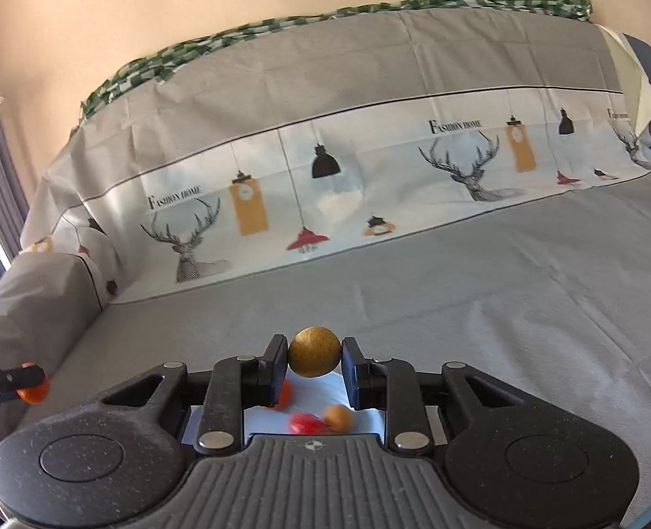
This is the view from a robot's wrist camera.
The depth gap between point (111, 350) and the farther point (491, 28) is 11 cm.
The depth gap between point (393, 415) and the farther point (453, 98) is 54 cm.
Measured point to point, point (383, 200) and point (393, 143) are 12 cm apart.
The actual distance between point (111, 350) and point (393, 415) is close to 55 cm.
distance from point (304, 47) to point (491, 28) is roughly 46 cm
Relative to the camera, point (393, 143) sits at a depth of 63 cm.
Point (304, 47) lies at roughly 59 cm from the camera.
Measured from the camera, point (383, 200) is 65 cm away.
